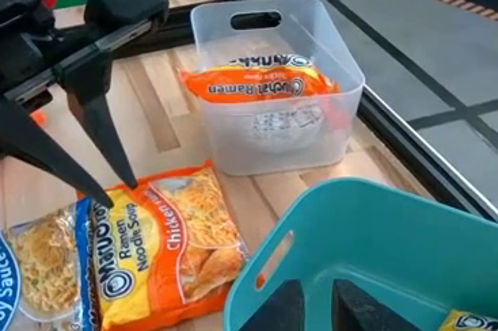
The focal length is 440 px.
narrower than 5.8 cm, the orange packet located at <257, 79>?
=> yes
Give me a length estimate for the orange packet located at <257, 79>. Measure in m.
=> 0.108 m
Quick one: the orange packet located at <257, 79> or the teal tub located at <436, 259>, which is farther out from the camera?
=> the orange packet
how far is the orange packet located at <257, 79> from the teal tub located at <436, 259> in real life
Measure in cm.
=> 19.8 cm
